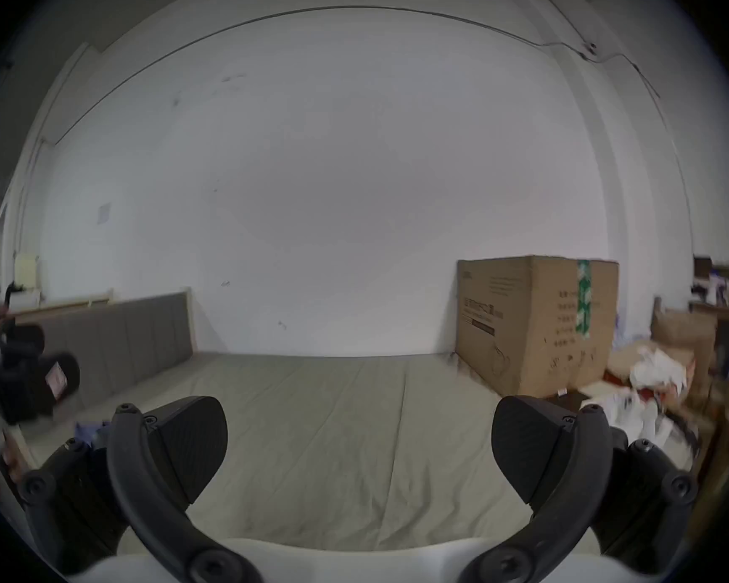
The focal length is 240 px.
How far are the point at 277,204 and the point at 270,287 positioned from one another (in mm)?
441

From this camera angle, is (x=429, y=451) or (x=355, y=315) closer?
(x=429, y=451)

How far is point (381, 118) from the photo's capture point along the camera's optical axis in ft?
3.644

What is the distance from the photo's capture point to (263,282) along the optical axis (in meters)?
1.186

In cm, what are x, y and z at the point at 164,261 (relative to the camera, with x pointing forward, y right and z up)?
(115.7, -126.6, 18.4)

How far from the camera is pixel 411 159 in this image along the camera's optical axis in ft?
3.729

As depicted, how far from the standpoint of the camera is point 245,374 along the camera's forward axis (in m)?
0.934

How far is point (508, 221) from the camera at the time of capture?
116.7cm

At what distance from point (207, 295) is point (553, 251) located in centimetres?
209.9

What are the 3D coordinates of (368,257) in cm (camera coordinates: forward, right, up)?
(118.7, 2.0, 16.8)

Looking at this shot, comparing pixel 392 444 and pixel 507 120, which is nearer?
pixel 392 444

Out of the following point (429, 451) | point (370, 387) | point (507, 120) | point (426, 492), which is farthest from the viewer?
point (507, 120)

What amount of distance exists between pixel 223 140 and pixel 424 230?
1.330 metres

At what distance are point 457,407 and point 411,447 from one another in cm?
25.0

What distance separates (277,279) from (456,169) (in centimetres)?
113.6

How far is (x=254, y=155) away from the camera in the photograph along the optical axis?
1.120 meters

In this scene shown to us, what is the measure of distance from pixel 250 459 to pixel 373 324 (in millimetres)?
874

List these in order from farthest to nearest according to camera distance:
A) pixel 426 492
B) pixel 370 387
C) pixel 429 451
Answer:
pixel 370 387
pixel 429 451
pixel 426 492

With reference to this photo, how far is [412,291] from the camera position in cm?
120.8

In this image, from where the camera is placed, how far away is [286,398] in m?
0.760

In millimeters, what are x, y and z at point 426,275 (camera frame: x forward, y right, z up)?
(1202, 320, 79)

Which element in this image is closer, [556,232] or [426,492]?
[426,492]

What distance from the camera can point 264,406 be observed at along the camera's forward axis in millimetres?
694
